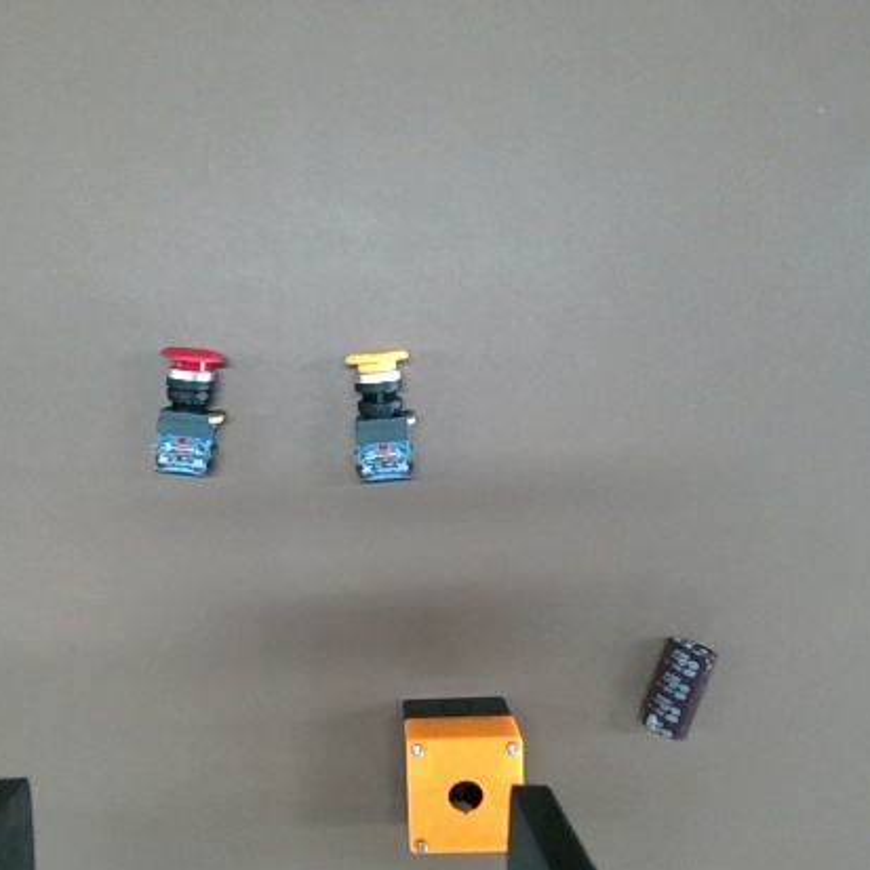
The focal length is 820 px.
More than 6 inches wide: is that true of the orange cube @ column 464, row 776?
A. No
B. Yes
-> A
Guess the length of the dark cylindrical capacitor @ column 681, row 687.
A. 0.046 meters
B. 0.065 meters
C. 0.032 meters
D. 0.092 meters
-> B
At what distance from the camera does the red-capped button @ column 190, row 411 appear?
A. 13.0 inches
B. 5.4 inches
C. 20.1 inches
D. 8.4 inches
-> C
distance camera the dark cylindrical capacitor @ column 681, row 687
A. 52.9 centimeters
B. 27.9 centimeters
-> A
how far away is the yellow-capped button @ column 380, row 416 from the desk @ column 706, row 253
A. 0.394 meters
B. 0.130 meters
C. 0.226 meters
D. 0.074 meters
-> C
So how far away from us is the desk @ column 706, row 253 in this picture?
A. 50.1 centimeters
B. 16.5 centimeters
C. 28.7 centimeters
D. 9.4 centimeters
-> A
